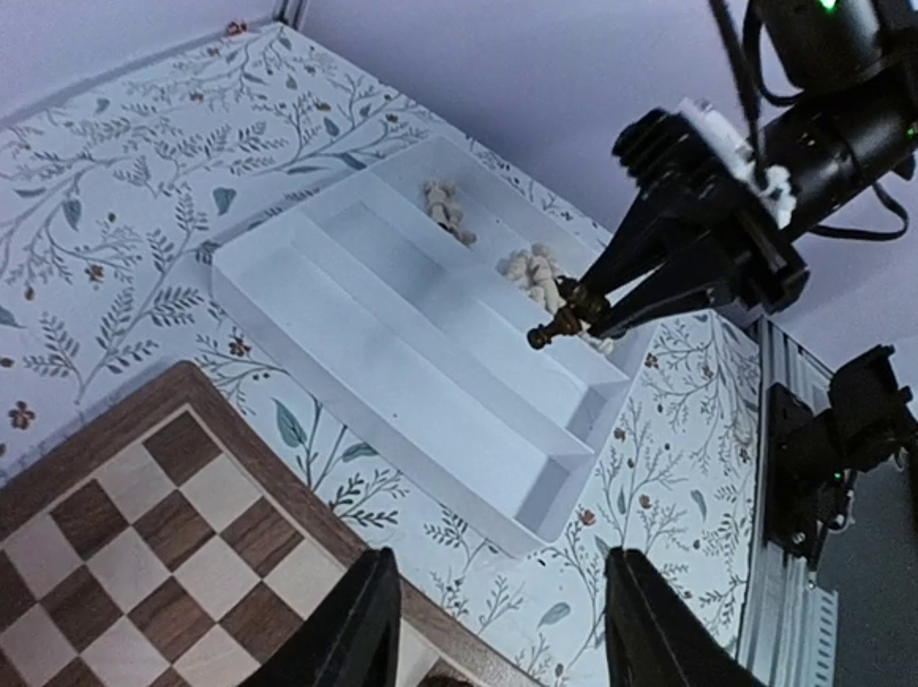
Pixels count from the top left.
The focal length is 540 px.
**Question:** Tell me the along-axis distance from the gripper's tips to the white tray seen at 395,322. Report lengths in cm. Digits only.
**Answer:** 25.4

**Question:** how much do i slide the jaws over and up or down so they're lined up on the chessboard seen at 166,551
Report lengths in cm.
**Answer:** left: 15.2 / down: 9.9

**Question:** tcp to the chessboard seen at 166,551 along the approach axis, how far
Report lengths in cm. Digits only.
**Answer:** 6.3

